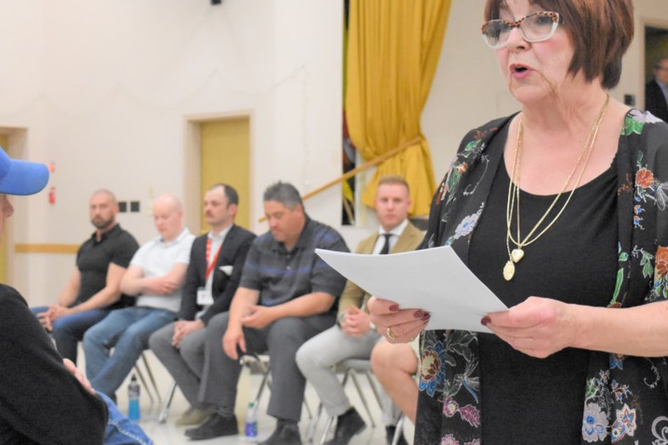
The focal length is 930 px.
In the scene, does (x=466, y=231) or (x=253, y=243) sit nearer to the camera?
(x=466, y=231)

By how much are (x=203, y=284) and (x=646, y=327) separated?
192 inches

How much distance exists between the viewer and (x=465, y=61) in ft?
24.6

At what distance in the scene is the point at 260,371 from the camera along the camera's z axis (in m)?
7.90

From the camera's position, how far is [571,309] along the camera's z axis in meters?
1.21

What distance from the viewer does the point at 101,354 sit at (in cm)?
594

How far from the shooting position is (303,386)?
5.06 meters

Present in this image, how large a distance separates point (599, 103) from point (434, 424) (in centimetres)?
55

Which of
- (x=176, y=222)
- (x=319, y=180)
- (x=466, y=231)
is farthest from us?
(x=319, y=180)

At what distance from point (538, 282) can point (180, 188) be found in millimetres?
7710

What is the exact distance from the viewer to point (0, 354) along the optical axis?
5.40ft

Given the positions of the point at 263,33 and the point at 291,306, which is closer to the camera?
the point at 291,306

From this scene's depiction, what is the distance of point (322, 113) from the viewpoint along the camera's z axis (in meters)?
7.62

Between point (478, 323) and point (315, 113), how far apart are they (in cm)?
644

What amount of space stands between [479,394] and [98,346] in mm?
4873

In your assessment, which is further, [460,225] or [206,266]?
[206,266]

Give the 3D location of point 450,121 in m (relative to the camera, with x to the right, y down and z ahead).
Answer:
(0.94, -0.81, 7.48)

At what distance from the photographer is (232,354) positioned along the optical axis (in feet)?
17.4

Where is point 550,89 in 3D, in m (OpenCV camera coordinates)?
(0.32, -0.20, 1.38)

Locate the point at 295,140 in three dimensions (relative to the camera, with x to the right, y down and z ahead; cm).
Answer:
(-32, -68, 775)

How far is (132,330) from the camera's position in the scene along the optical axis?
5819 millimetres

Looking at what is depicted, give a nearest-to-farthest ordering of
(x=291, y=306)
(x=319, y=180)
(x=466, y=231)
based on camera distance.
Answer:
(x=466, y=231)
(x=291, y=306)
(x=319, y=180)

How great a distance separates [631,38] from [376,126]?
592 cm
